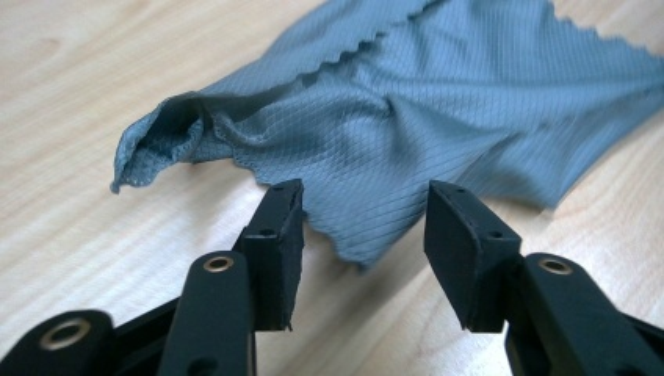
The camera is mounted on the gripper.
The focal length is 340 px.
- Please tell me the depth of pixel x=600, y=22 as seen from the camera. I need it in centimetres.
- ~20 centimetres
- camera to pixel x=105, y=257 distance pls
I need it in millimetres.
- ~125 millimetres
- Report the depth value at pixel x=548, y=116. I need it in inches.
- ~6 inches
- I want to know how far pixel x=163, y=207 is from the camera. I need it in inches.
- ~5 inches
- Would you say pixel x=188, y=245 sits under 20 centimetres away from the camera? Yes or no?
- Yes
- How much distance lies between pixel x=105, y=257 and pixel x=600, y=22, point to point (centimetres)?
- ~28 centimetres
